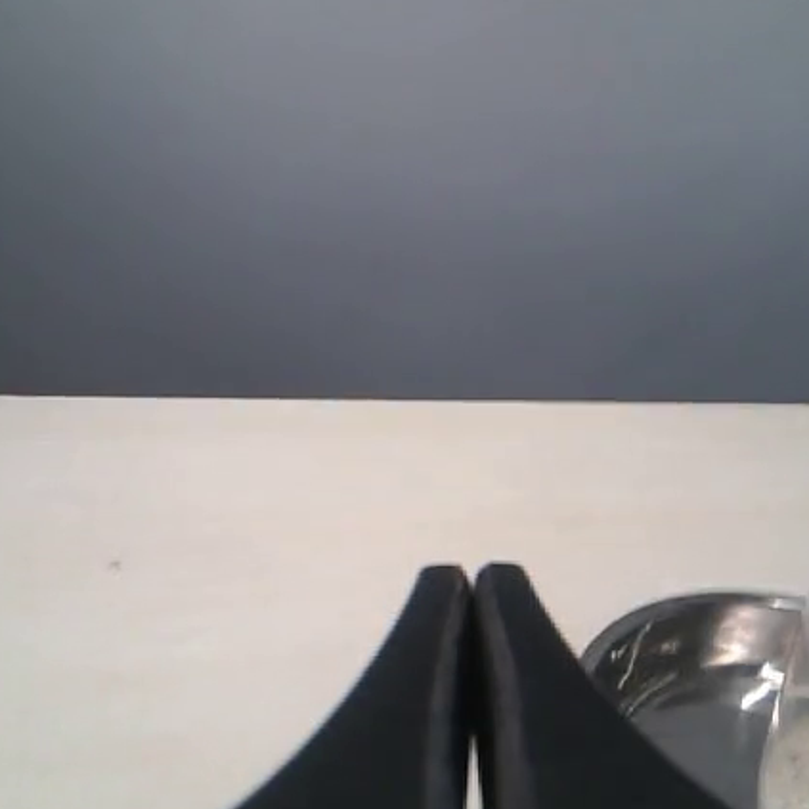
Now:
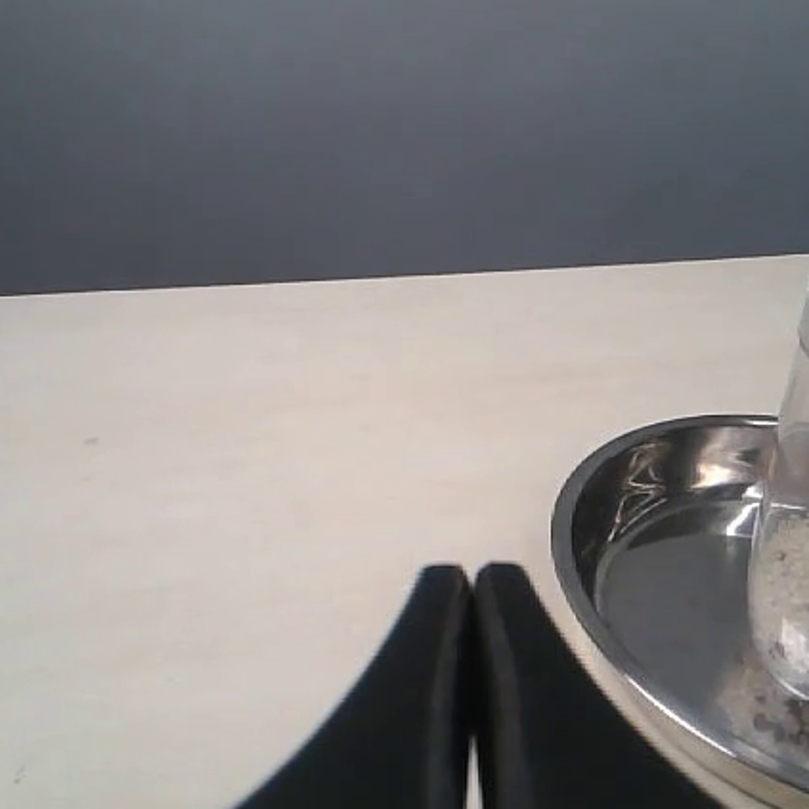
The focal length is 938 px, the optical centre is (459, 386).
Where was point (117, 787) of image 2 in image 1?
out of view
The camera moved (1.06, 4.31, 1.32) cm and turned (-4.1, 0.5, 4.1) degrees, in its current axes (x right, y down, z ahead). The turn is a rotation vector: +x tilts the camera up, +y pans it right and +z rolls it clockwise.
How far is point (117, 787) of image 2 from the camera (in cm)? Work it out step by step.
Same point in image 1: out of view, so can't triangulate
Depth by eye ≈ 32.2 cm
